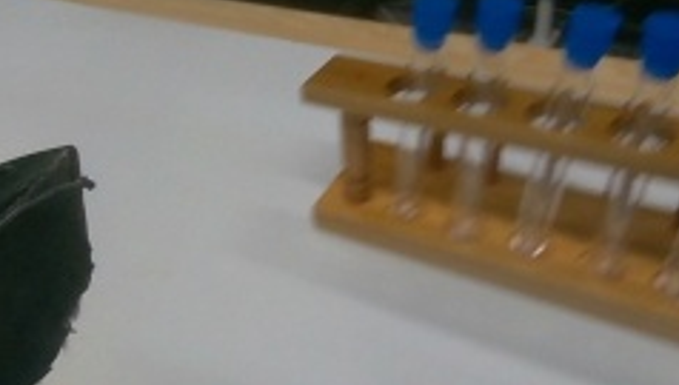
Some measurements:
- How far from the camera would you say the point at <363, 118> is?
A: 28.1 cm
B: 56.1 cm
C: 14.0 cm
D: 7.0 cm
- A: 28.1 cm
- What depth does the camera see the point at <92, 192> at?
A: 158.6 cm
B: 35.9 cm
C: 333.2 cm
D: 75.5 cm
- B: 35.9 cm
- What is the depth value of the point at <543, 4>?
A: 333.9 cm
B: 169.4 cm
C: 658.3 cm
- B: 169.4 cm
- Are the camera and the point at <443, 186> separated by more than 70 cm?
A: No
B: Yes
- A: No
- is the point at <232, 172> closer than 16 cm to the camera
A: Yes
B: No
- B: No
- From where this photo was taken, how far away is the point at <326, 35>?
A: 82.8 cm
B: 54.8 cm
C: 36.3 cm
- B: 54.8 cm
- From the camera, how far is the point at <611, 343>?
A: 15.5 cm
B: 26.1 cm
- B: 26.1 cm
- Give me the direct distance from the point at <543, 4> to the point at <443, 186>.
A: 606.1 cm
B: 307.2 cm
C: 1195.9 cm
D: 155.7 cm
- D: 155.7 cm
